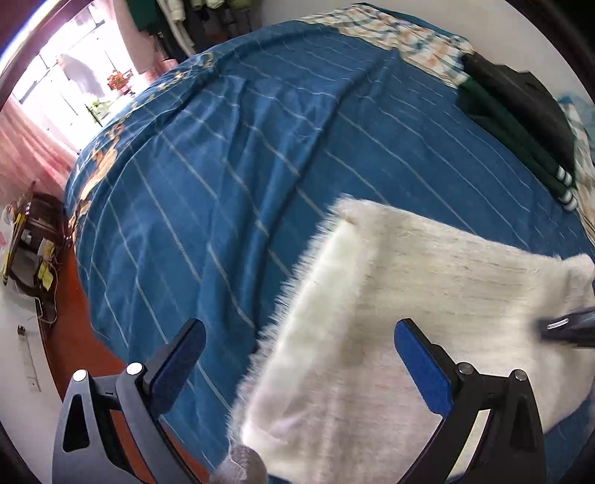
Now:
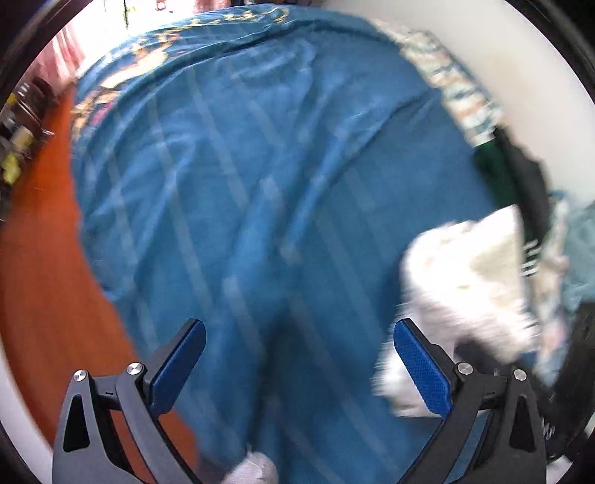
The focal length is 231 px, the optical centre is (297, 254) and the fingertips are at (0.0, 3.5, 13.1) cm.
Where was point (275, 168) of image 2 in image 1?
[213, 231]
